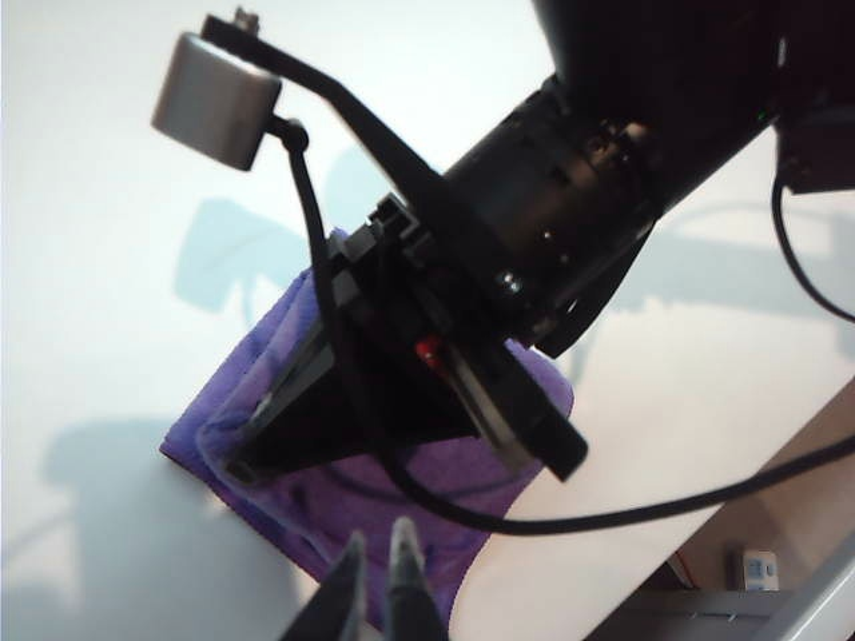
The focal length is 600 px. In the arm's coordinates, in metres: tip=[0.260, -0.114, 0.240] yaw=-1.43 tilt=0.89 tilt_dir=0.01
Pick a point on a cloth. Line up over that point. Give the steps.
Cloth: at (307, 510)
Where the gripper would land: (339, 561)
Offset right in the picture ≈ -0.016 m
Offset up in the picture ≈ 0.020 m
Picture right, in the arm's axes = (cos(yaw), sin(yaw)) = (cos(-1.43), sin(-1.43)) = (0.140, -0.990)
Picture up, in the arm's axes = (-sin(yaw), cos(yaw)) = (0.990, 0.140)
Move = offset right * picture right + offset up * picture up = -0.016 * (0.140, -0.990) + 0.020 * (0.990, 0.140) = (0.018, 0.019) m
Target = tip + move = (0.260, -0.114) + (0.018, 0.019) = (0.278, -0.095) m
Distance to move = sqrt(0.018^2 + 0.019^2) = 0.026 m
Lined up already (within 0.02 m)? 0.026 >= 0.02, so no
